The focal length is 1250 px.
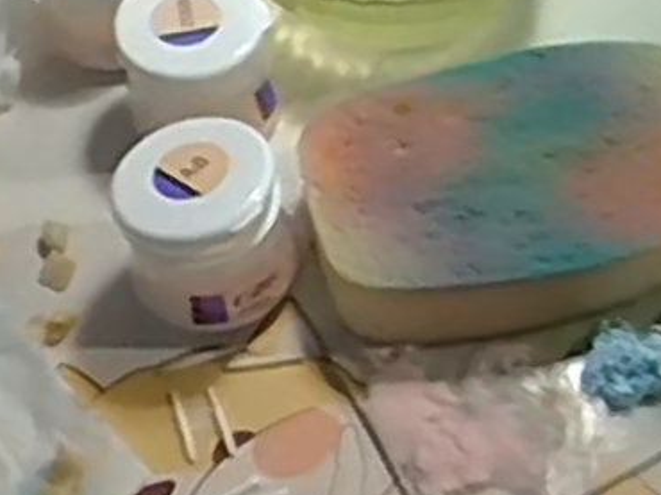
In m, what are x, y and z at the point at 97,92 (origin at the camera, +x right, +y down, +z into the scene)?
(-0.087, -0.058, 0.468)

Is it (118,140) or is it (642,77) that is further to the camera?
(118,140)

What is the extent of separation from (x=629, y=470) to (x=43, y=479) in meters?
0.178

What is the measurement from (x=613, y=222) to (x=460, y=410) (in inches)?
3.00

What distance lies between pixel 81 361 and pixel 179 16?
0.119 m

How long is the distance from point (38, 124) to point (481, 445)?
8.20 inches

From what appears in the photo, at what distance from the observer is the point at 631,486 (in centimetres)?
37.8

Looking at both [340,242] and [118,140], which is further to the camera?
[118,140]

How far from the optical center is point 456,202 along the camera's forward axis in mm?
393

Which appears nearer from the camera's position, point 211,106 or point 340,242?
point 340,242

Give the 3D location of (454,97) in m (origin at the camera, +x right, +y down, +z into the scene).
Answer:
(0.042, -0.050, 0.416)

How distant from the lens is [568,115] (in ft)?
1.343

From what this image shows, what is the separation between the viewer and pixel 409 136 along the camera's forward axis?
1.343 ft

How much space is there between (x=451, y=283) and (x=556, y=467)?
0.065m

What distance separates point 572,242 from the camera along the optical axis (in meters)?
0.384

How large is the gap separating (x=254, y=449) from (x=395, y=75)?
16.0cm

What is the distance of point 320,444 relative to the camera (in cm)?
39.1

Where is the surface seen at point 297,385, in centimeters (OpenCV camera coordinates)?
(-1.1, 4.4, 40.3)

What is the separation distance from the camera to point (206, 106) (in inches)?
17.96

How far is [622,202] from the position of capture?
39.2 cm

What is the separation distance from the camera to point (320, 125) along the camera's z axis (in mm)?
415
